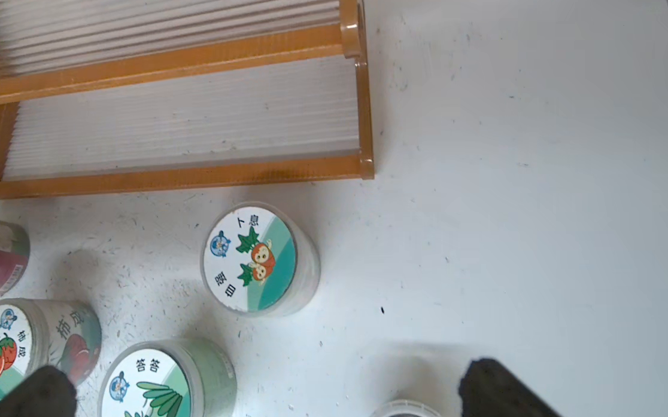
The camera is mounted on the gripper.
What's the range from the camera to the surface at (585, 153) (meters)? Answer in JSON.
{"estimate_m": 0.386}
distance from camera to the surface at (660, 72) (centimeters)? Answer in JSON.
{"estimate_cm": 39.5}
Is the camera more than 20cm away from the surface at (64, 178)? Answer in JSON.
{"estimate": true}
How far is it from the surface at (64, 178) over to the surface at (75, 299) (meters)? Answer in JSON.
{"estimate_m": 0.134}
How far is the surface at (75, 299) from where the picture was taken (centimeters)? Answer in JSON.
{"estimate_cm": 41.4}
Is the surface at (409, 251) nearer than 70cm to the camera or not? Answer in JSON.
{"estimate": true}
